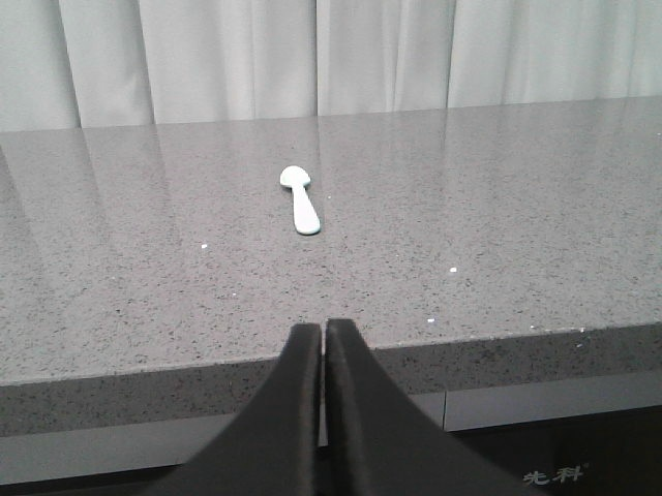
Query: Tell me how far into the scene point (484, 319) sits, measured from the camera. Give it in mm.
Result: 323
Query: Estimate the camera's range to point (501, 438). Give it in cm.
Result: 36.4
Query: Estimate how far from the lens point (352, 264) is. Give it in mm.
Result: 396
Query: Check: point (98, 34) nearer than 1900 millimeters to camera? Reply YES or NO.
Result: YES
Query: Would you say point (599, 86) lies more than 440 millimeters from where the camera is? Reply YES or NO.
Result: YES
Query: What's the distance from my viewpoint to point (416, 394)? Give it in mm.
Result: 321
